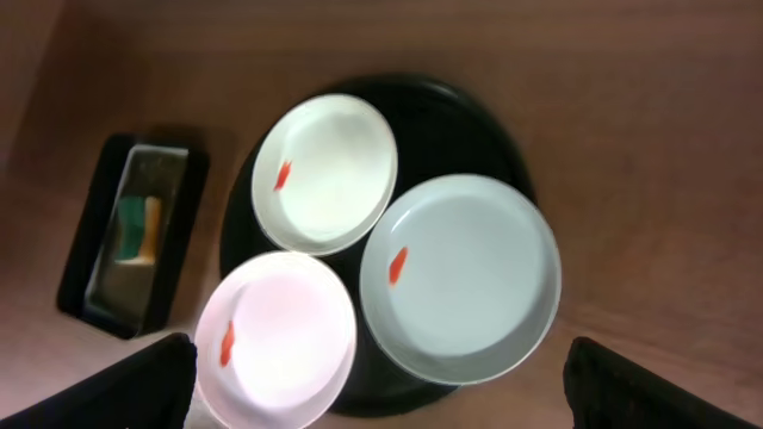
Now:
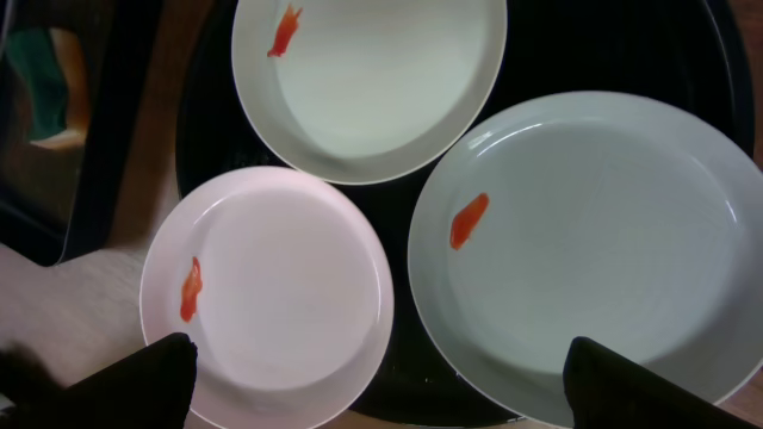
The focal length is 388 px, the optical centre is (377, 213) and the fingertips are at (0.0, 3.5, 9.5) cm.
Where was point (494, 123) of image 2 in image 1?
[400, 202]
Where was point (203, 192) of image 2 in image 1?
[234, 276]
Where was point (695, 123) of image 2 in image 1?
[505, 187]
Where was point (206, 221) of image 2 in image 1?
[237, 295]
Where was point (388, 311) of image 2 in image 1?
[352, 338]
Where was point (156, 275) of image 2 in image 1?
[204, 335]
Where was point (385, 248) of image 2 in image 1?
[349, 293]
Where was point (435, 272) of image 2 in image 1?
[382, 303]
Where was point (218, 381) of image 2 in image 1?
[247, 406]
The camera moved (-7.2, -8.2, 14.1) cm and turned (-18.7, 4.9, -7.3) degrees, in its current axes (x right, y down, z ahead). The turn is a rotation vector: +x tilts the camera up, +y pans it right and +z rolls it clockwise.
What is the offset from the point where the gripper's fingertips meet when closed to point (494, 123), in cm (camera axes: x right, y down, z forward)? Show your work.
Same point in image 1: (400, 202)
Lens distortion: small
With the camera's turn undone = (400, 202) rotated by (18.7, -4.9, 7.3) degrees = (377, 71)
Disparity in x = 377 - 494 = -117 px
Pixels from centre = 377 - 377 = 0 px
Depth = (focal length · move right - pixels from centre · move ahead) / disparity = (388 · (-7.2) - 0 · 14.1) / (-117) = (-2793.6 - 0) / (-117) = -2793.6 / (-117) = 23.9 cm
Right of the camera = (x - centre x) · depth / focal length = (494 - 377) · 23.9 / 388 = 7.2 cm
Down from the camera = (y - centre y) · depth / focal length = (123 - 213) · 23.9 / 388 = -5.5 cm
Offset = (right, down, depth) - fingertips = (7.2, -5.5, 23.9) - (0.0, 3.5, 9.5) = (7.2, -9.0, 14.4) cm
If I closed now, would that point be between the fingertips? no
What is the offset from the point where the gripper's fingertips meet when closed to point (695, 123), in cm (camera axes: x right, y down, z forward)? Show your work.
Same point in image 1: (505, 187)
Lens distortion: small
With the camera's turn undone = (505, 187) rotated by (18.7, -4.9, 7.3) degrees = (487, 71)
Disparity in x = 487 - 695 = -208 px
Pixels from centre = 487 - 377 = 110 px
Depth = (focal length · move right - pixels from centre · move ahead) / disparity = (388 · (-7.2) - 110 · 14.1) / (-208) = (-2793.6 - 1551) / (-208) = -4344.6 / (-208) = 20.9 cm
Right of the camera ≈ 17.3 cm
Down from the camera ≈ -4.9 cm
Offset = (right, down, depth) - fingertips = (17.3, -4.9, 20.9) - (0.0, 3.5, 9.5) = (17.3, -8.4, 11.4) cm
If I closed now, would that point be between the fingertips? no
